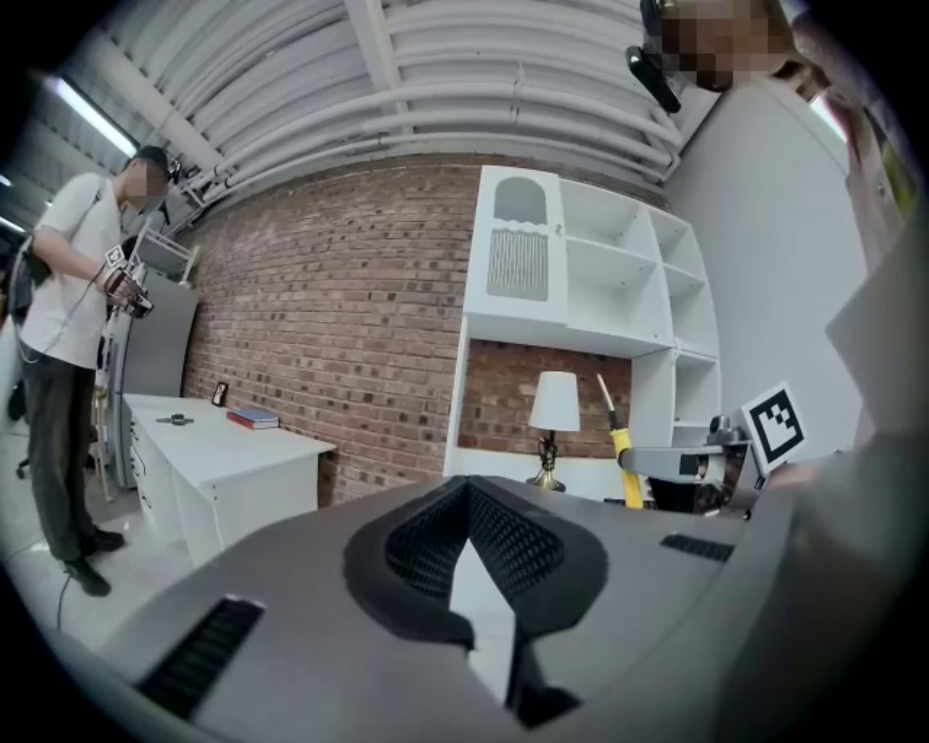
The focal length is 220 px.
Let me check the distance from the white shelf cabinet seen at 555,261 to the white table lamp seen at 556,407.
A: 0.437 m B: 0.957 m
A
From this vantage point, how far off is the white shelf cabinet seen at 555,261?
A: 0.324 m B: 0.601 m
B
